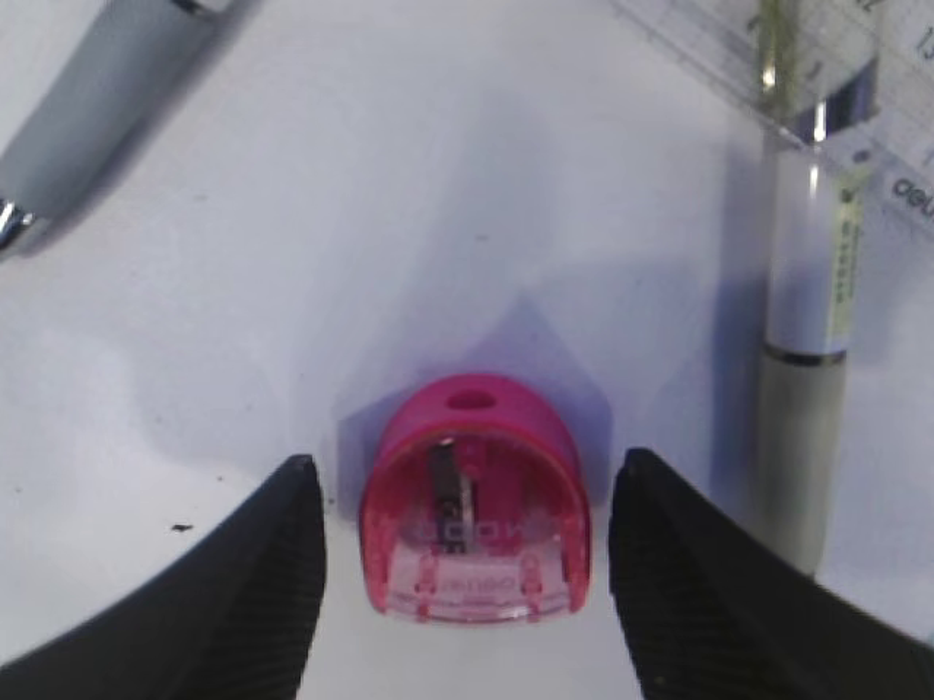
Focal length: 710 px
The ruler sits 0.08 m from the gripper's fingertips.
